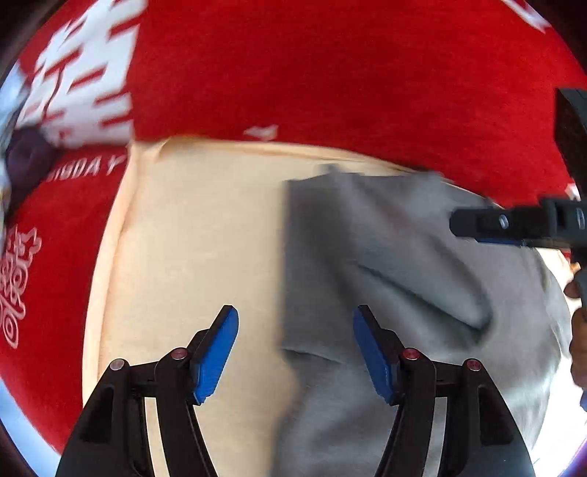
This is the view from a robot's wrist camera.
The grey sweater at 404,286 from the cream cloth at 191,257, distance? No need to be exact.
Around 19 cm, point to point.
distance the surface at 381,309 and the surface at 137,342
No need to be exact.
Approximately 20 cm.
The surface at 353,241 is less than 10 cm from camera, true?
No
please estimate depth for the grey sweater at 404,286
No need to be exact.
It's 18 cm away.
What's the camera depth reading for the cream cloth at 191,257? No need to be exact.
Close to 18 cm.
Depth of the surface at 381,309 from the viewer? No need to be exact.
Roughly 17 cm from the viewpoint.
